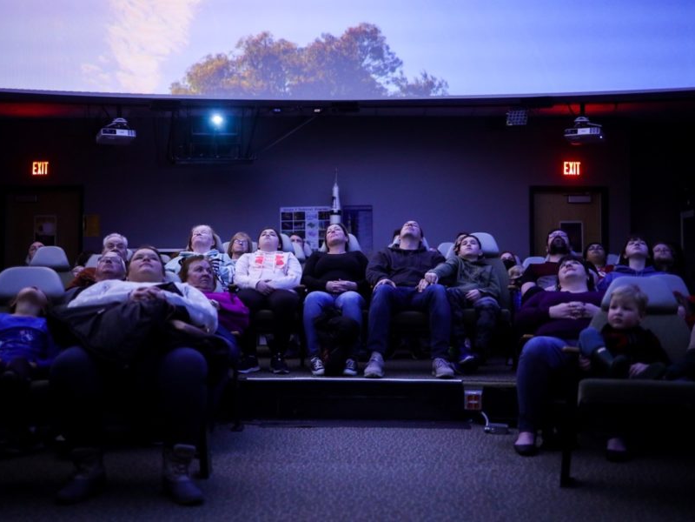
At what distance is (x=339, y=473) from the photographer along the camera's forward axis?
123 inches

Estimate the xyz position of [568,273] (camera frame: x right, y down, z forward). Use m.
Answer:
(1.26, 0.07, 4.32)

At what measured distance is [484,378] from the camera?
179 inches

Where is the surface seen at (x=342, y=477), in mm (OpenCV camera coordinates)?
(-19, 877, 3076)

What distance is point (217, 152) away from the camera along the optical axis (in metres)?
8.85

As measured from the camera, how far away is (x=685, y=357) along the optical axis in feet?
10.3

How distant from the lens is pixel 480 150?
923 centimetres

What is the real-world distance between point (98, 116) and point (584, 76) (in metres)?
5.52

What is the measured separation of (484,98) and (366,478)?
5625 mm

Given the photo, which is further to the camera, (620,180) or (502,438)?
(620,180)

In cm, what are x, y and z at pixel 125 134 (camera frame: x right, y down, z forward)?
(-236, -134, 802)

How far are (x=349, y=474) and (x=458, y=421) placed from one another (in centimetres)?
120

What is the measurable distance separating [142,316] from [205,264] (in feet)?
4.38

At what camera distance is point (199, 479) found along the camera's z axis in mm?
3030

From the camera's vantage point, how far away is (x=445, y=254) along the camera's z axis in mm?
6711

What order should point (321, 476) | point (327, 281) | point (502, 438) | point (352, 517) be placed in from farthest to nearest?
point (327, 281), point (502, 438), point (321, 476), point (352, 517)

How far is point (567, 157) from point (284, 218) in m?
3.53

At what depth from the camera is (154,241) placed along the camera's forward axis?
913cm

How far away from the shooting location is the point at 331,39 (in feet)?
24.2

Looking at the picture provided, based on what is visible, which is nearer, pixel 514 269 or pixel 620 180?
pixel 514 269

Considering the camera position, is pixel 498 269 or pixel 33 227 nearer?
pixel 498 269

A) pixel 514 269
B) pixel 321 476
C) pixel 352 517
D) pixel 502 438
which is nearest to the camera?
pixel 352 517

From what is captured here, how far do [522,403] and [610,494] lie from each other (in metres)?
0.66
